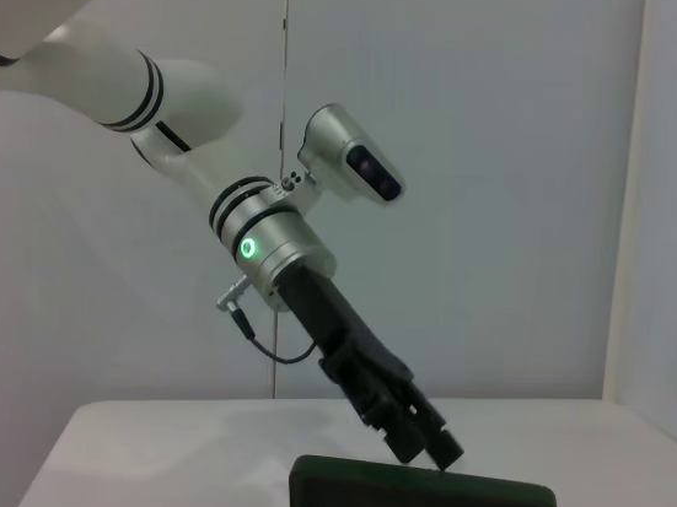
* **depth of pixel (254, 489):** 0.567 meters
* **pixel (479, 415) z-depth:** 0.746 meters
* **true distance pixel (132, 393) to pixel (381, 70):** 0.412 meters
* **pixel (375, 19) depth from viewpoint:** 0.725 meters
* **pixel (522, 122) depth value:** 0.769 meters
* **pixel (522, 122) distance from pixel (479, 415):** 0.304 meters
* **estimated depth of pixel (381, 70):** 0.736 meters
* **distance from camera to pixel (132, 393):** 0.767 meters
